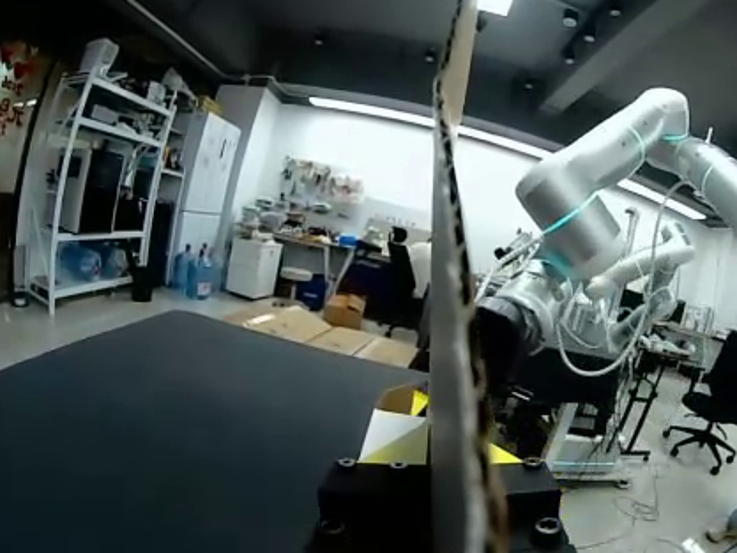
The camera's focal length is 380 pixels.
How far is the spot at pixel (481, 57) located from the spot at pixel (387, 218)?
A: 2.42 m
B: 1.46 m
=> A: 2.42 m
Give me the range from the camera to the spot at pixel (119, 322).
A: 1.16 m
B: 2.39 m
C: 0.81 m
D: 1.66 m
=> B: 2.39 m
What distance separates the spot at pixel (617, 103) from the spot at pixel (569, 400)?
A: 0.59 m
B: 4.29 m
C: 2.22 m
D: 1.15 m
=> B: 4.29 m
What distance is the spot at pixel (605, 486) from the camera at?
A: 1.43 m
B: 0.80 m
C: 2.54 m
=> A: 1.43 m
